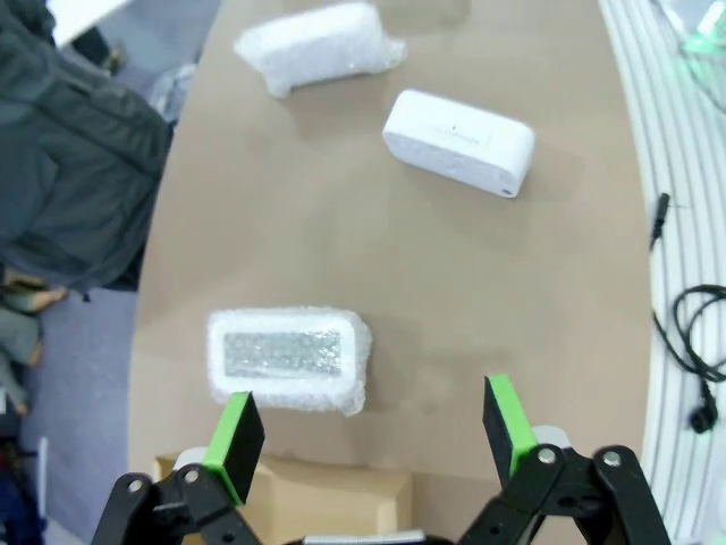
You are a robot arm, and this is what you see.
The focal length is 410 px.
Prompt: Of the point at (581, 296) and the point at (252, 90), which is a longer way from the camera?
Response: point at (252, 90)

Prompt: depth of the point at (255, 332)
(in cm)
Response: 35.7

Prompt: The point at (581, 296) and the point at (201, 329): distance? (in cm)
Response: 40.9

Prompt: Find the distance between the point at (201, 329) and the camera. (in cm)
Response: 45.3

Prompt: Is distance camera to the point at (494, 313) smaller than 50 centimetres? Write 1 for yes and 0 for no.
Response: 1

